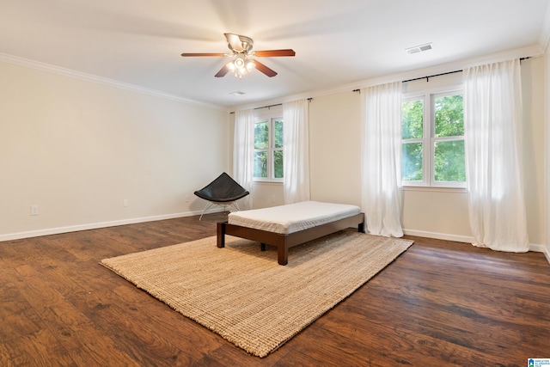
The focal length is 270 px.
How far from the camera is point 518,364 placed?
135 centimetres

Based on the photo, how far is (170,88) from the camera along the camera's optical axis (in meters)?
5.01

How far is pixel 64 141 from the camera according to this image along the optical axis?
413cm

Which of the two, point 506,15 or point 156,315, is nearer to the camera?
point 156,315

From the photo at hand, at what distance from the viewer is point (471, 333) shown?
1624 mm

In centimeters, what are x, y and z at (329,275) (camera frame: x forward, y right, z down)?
(251, 50, 84)

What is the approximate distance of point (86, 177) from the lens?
4.37m

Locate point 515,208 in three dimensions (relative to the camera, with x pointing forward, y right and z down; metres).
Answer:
(3.31, 2.90, 0.30)

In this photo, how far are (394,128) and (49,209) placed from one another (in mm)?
5249

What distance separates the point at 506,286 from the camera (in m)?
2.29

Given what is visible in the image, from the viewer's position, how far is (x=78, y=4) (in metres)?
2.46

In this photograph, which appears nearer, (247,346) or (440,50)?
(247,346)

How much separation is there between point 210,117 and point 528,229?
5.77 m

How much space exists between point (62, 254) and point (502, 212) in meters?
5.22

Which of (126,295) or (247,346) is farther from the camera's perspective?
(126,295)

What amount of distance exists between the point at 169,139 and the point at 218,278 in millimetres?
3857

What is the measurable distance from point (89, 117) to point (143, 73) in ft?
3.76

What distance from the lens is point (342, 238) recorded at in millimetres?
3926

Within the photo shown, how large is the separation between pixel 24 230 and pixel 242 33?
396 centimetres

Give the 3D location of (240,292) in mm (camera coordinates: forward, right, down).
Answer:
(2135, -271, 850)

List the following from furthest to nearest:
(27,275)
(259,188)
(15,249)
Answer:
(259,188), (15,249), (27,275)

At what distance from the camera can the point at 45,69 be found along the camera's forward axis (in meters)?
3.90

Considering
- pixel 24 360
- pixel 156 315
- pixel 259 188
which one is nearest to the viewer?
pixel 24 360
